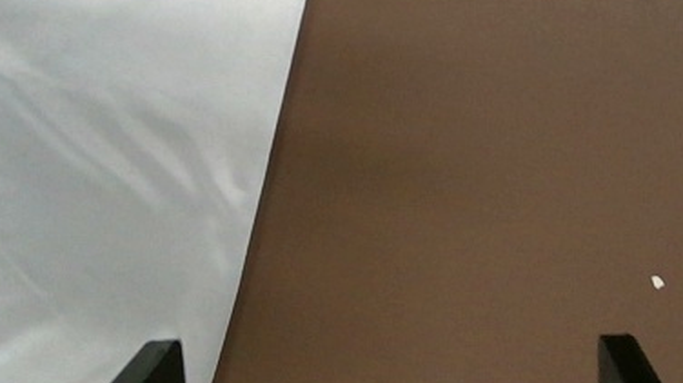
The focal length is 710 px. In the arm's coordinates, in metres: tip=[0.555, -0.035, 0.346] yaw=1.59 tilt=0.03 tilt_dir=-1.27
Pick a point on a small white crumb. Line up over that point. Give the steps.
Small white crumb: pixel (658, 284)
Spot straight below the gripper: (436, 114)
Gap right in the image ≈ 0.165 m
Gap up in the image ≈ -0.130 m
Image right, in the arm's axes = (cos(yaw), sin(yaw)) = (cos(1.59), sin(1.59)) = (-0.019, 1.000)
Image up, in the arm's axes = (-sin(yaw), cos(yaw)) = (-1.000, -0.019)
Move = gap right × image right + gap up × image up = 0.165 × (-0.019, 1.000) + (-0.130) × (-1.000, -0.019) = (0.127, 0.167) m
Target = tip + move = (0.555, -0.035) + (0.127, 0.167) = (0.682, 0.132) m
Distance to move = √(0.127² + 0.167²) = 0.210 m
Lined up before the move (within 0.02 m)? 0.210 ≥ 0.02, so no
